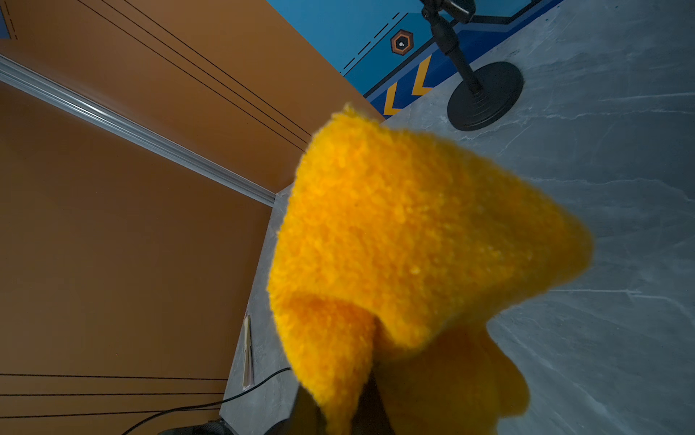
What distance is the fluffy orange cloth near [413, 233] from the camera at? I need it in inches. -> 2.3 in.
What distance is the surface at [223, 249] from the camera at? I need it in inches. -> 34.8 in.
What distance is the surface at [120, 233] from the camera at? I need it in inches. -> 28.0 in.
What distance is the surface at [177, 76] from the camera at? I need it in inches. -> 24.0 in.
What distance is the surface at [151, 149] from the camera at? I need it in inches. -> 31.9 in.
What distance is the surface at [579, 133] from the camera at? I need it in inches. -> 11.7 in.
